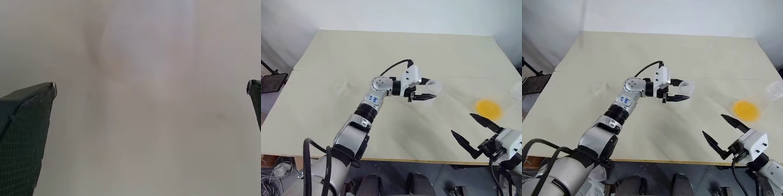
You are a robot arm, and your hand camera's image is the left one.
Operator: Estimate how far from the lens the point at 24,184 is.
a. 11.7 centimeters b. 7.5 centimeters
Robot: b. 7.5 centimeters
Operator: What distance separates the point at 25,90 from the point at 95,59?
a. 19.2 centimeters b. 37.7 centimeters c. 9.8 centimeters
Robot: a. 19.2 centimeters
Operator: Is the point at 37,147 less than 20 centimeters from the camera?
a. Yes b. No
Robot: a. Yes
Operator: how far away is the point at 15,119 from the camera in this shot
a. 1.2 centimeters b. 3.9 centimeters c. 2.1 centimeters d. 7.0 centimeters
Robot: d. 7.0 centimeters
Operator: How far is it from the point at 15,119 over to the point at 24,184?
Robot: 1.8 centimeters
Operator: how far behind the point at 25,90, depth-wise, is the point at 120,86?
a. 8.0 centimeters b. 17.6 centimeters
Robot: b. 17.6 centimeters
Operator: Give the depth of the point at 95,59 relative to the camera.
a. 18.9 centimeters b. 27.9 centimeters
Robot: b. 27.9 centimeters
